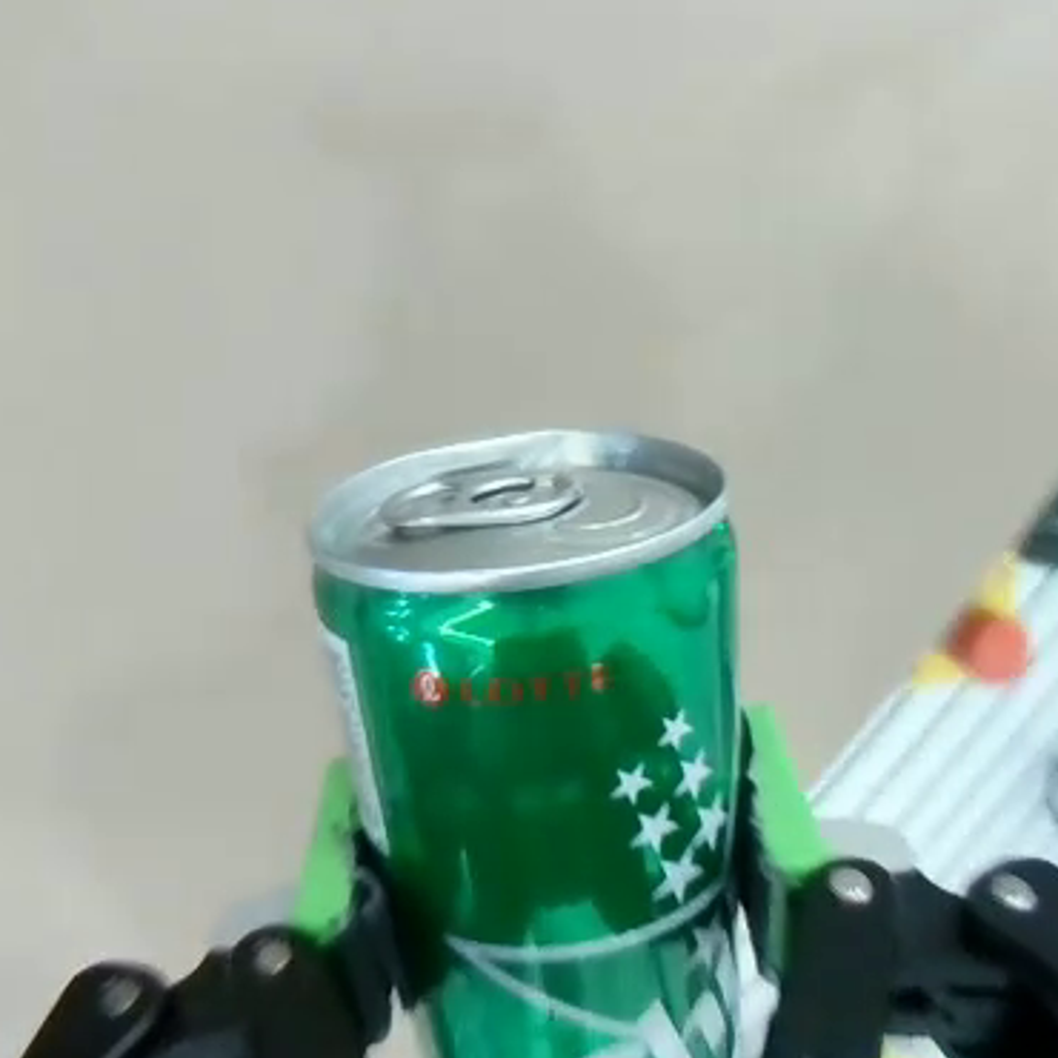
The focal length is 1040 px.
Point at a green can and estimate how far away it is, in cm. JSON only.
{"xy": [521, 590], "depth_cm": 10.3}
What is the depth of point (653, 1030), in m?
0.119
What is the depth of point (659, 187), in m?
0.366
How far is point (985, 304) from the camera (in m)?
0.393
